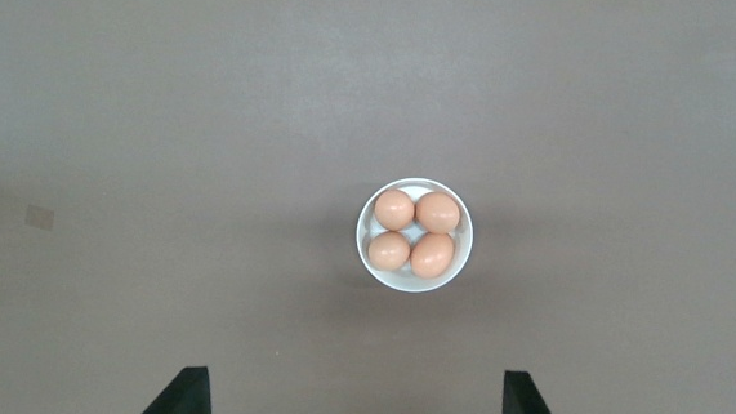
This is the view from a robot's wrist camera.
- If both were equally far from the lens, would the egg located at 432,256 block less of the view behind it than the bowl located at 400,280?
= yes
- Which would take more wrapping paper to cover completely, the bowl located at 400,280 or the egg located at 432,256?
= the bowl
